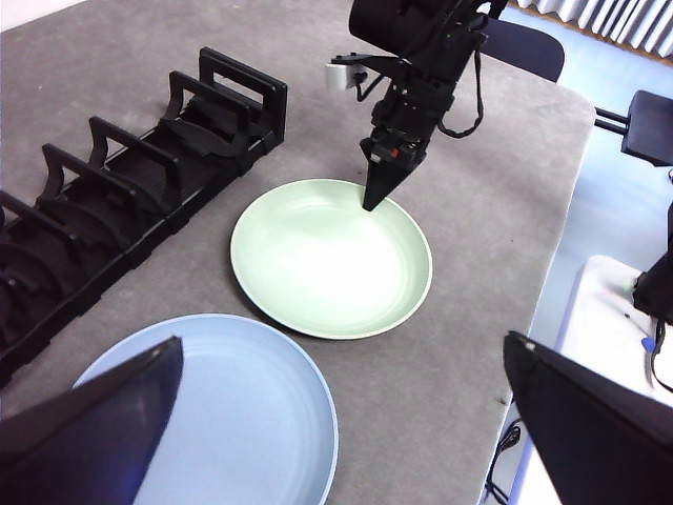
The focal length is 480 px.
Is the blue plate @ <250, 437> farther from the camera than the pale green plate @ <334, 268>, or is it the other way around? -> the pale green plate
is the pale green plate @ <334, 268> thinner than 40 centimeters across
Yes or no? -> yes
